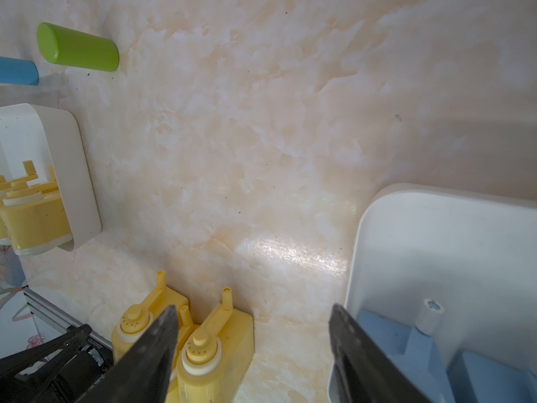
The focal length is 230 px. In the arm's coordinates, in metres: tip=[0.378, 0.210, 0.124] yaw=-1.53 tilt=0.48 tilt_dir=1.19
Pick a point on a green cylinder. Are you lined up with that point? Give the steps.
Green cylinder: pixel (74, 48)
Where the gripper would land: (310, 223)
Offset right in the image: about -0.211 m
Offset up in the image: about 0.135 m
Image right, in the arm's axes = (cos(yaw), sin(yaw)) = (cos(-1.53), sin(-1.53)) = (0.041, -0.999)
Image up, in the arm's axes = (-sin(yaw), cos(yaw)) = (0.999, 0.041)
Move = offset right * image right + offset up * image up = -0.211 * (0.041, -0.999) + 0.135 * (0.999, 0.041) = (0.126, 0.216) m
Target = tip + move = (0.378, 0.210) + (0.126, 0.216) = (0.504, 0.426) m
Length of the move = sqrt(0.126^2 + 0.216^2) = 0.250 m
Lined up (within 0.02 m)? 0.250 >= 0.02, so no
